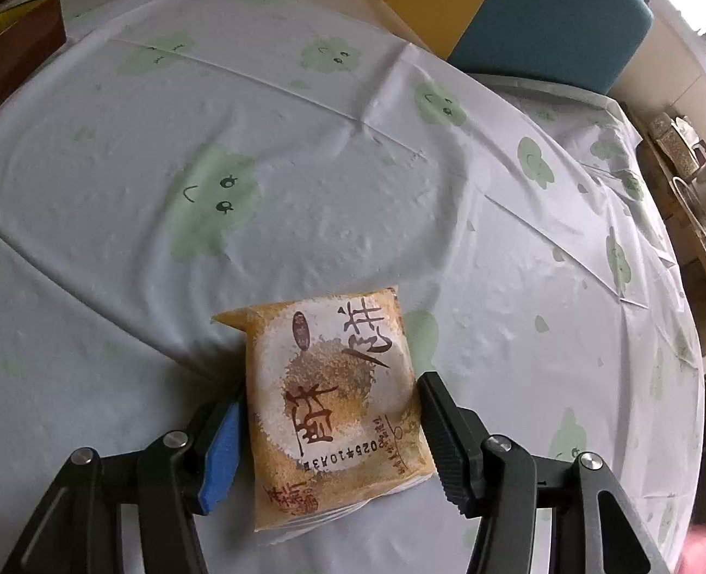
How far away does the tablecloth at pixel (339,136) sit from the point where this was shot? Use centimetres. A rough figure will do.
18 centimetres

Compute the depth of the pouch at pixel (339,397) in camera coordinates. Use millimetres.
97 millimetres

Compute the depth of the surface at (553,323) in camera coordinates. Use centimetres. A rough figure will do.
18 centimetres

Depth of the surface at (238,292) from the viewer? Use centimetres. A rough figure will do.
13 centimetres

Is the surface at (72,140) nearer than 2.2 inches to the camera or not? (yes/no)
no

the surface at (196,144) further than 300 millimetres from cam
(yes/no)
no

